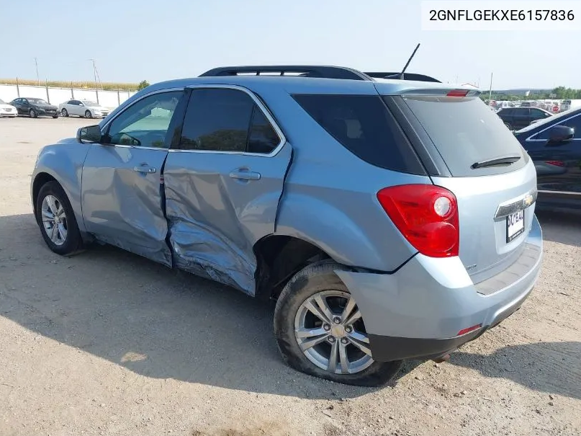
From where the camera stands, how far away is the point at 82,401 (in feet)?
9.21

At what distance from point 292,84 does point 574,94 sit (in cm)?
7556

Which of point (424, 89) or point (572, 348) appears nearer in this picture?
point (424, 89)

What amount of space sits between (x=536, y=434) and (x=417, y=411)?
616 mm

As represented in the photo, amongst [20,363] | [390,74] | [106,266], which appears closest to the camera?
[20,363]

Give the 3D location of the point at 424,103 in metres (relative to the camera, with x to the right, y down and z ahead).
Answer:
(0.78, -0.66, 2.84)

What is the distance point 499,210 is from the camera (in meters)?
2.80

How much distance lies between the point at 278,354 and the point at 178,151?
1.72m

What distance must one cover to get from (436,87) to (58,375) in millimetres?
2926

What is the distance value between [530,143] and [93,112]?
32581 mm

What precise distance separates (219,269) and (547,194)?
4.93 m

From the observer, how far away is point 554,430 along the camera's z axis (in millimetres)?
2659

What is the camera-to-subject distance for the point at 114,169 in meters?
4.25

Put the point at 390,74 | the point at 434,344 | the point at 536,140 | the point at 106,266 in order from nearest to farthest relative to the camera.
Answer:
1. the point at 434,344
2. the point at 390,74
3. the point at 106,266
4. the point at 536,140

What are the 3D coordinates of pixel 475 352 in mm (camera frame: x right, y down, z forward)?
(1301, 947, 3437)

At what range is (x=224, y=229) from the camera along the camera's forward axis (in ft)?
11.4

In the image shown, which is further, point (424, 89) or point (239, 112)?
point (239, 112)

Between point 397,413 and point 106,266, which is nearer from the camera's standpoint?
point 397,413

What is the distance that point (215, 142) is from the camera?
140 inches

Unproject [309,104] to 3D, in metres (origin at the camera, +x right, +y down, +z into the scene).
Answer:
(0.12, -0.71, 3.06)

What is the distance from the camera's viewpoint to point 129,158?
13.6ft

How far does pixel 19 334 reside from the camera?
3.49m

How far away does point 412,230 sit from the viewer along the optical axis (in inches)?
100
